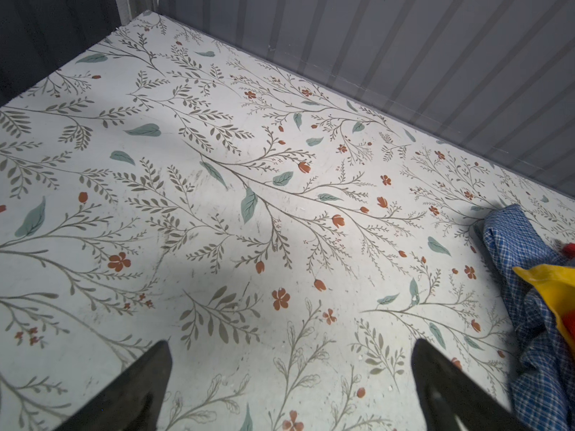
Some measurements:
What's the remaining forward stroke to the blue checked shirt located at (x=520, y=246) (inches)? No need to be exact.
7 inches.
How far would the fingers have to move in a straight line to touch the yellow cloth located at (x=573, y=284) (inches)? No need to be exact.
12 inches.
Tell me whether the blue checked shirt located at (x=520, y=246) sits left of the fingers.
No.
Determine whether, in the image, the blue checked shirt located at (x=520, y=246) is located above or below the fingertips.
Above.
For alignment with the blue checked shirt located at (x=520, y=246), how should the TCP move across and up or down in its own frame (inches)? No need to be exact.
11 inches to the right, 3 inches down.
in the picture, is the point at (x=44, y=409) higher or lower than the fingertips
Lower.
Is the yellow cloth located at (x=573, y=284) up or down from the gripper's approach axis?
Down.
